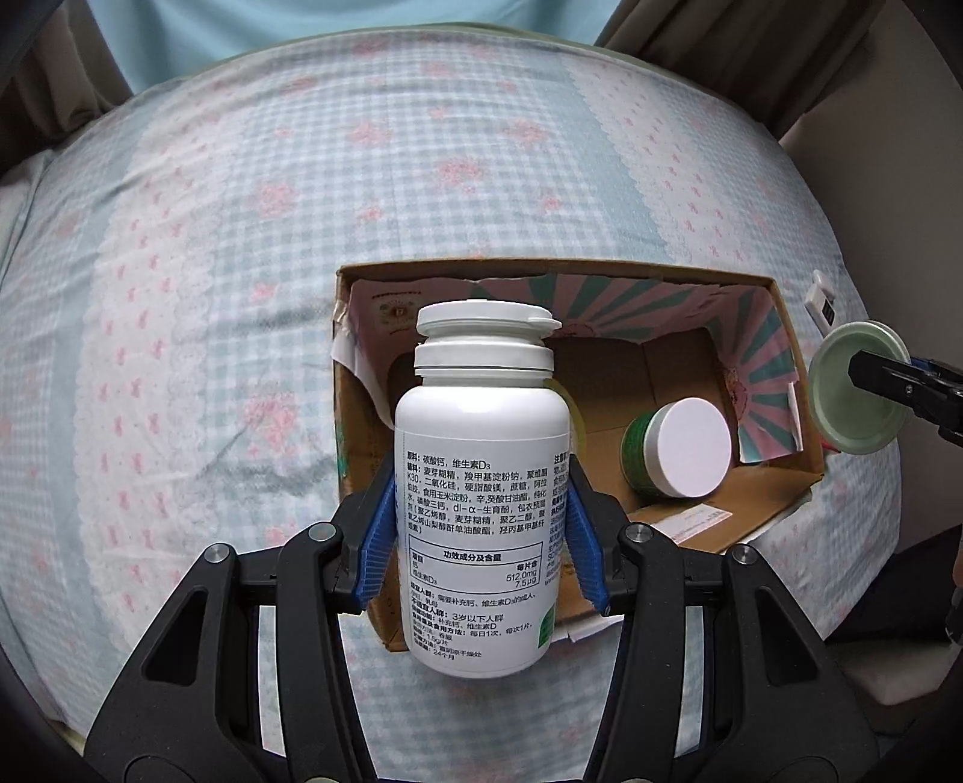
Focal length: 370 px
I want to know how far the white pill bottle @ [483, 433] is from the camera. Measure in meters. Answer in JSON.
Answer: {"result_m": 0.085}
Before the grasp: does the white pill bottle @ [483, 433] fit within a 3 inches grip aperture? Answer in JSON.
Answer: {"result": true}
